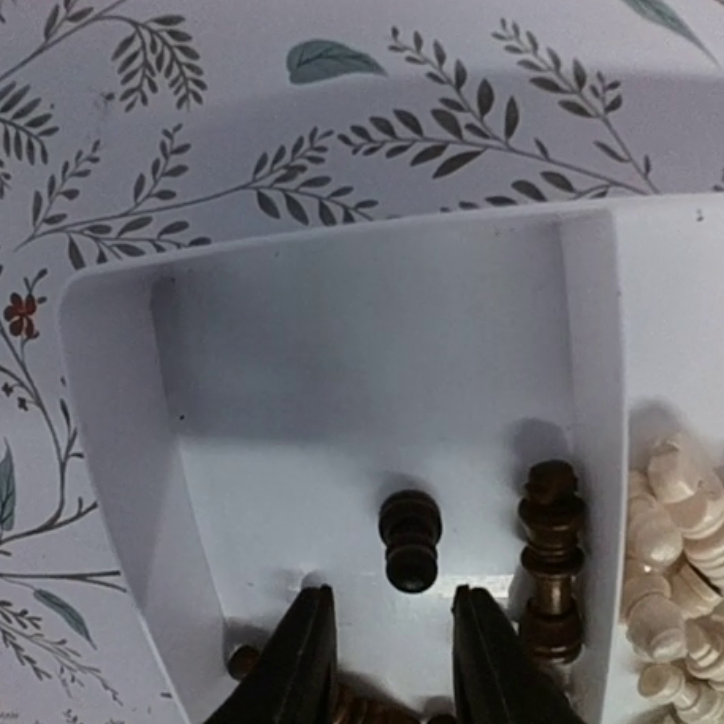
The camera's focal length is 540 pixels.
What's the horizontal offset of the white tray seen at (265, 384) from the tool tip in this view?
Probably 31 millimeters to the left.

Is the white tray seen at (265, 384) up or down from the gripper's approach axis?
Go up.

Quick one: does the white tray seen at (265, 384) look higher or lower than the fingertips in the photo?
In the photo, the white tray seen at (265, 384) appears higher than the fingertips.

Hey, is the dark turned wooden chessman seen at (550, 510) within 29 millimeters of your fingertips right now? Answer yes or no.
no

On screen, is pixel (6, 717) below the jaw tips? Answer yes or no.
Yes.

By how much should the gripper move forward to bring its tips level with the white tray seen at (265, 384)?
45 millimeters ahead.

